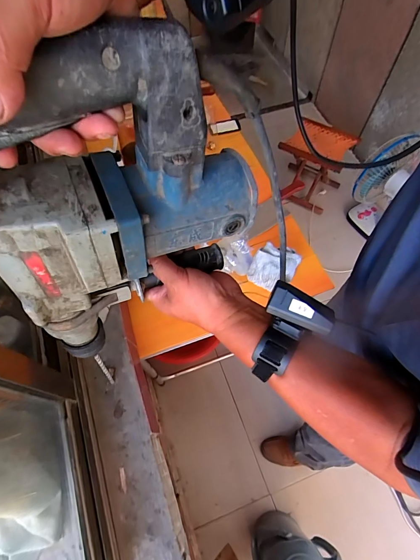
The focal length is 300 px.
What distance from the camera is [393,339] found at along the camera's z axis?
0.251m

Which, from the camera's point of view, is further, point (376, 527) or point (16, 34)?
point (376, 527)

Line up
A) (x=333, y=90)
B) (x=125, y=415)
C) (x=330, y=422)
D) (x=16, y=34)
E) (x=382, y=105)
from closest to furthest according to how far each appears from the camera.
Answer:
(x=16, y=34), (x=330, y=422), (x=125, y=415), (x=382, y=105), (x=333, y=90)

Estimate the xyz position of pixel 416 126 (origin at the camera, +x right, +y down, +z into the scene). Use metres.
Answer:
(0.905, -0.667, 1.323)

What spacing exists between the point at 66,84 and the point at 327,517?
136.8cm

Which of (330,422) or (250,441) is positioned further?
(250,441)

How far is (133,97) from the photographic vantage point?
0.630 feet

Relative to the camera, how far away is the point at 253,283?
79.9 centimetres

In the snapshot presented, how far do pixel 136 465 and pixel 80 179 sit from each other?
521 mm

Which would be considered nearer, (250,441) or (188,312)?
(188,312)

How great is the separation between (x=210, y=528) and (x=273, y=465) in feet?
0.987

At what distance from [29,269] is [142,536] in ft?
1.664

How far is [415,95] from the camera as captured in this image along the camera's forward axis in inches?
51.66

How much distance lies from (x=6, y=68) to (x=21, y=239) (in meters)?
0.109

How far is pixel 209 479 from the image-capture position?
41.41 inches

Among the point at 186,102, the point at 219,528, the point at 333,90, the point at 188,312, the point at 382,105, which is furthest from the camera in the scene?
the point at 333,90

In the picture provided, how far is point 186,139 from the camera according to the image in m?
0.225

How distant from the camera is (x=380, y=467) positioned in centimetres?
24.6

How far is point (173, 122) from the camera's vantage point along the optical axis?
0.211 metres

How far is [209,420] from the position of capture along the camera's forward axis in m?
1.178

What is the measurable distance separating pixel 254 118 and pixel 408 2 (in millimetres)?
1512

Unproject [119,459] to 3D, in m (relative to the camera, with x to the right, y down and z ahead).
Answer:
(-0.169, 0.335, 0.546)

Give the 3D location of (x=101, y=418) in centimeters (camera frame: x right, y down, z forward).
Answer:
(-21.1, 27.3, 57.9)
